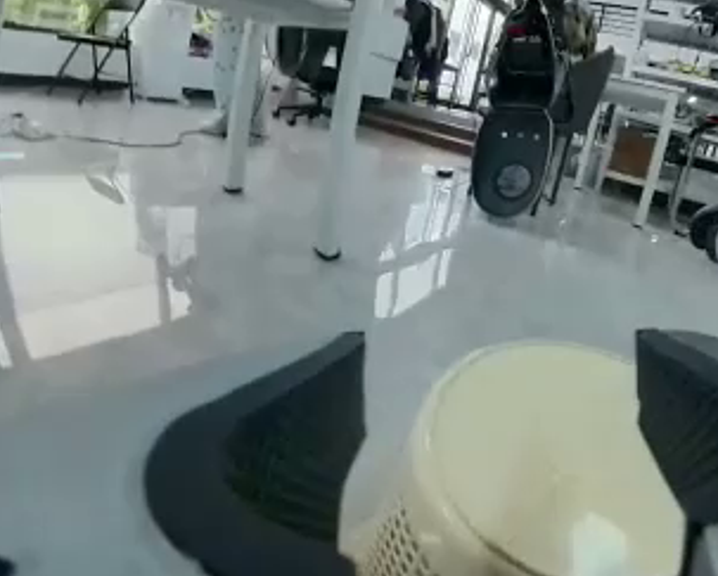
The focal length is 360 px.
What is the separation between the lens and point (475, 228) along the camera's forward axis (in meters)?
1.211

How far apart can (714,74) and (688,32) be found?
408 mm

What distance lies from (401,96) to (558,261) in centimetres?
440.8

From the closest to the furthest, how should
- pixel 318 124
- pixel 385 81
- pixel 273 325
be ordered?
1. pixel 273 325
2. pixel 318 124
3. pixel 385 81

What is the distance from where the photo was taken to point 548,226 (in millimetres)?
1337

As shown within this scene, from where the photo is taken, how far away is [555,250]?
3.591ft

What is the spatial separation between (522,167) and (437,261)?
60.4 centimetres

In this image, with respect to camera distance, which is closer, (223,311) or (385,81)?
(223,311)

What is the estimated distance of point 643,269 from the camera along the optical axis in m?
0.997

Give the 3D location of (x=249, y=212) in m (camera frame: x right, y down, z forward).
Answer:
(-0.323, -0.205, 1.095)

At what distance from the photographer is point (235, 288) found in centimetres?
75.0

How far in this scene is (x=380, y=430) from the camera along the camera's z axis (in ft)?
1.634

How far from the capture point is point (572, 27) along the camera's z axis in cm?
97.5

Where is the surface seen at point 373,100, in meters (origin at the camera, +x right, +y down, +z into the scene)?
(0.053, -2.211, 4.041)

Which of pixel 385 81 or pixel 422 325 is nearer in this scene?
pixel 422 325

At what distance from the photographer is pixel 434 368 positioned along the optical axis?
0.603m

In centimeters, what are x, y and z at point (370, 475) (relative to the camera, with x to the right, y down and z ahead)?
(0.3, 21.8, 44.1)

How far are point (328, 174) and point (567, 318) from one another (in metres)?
0.629

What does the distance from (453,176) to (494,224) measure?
785mm

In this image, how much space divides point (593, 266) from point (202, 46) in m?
3.648

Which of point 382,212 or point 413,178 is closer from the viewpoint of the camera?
point 382,212

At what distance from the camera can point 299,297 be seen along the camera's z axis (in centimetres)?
75.3

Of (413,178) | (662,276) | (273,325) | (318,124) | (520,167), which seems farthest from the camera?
(318,124)
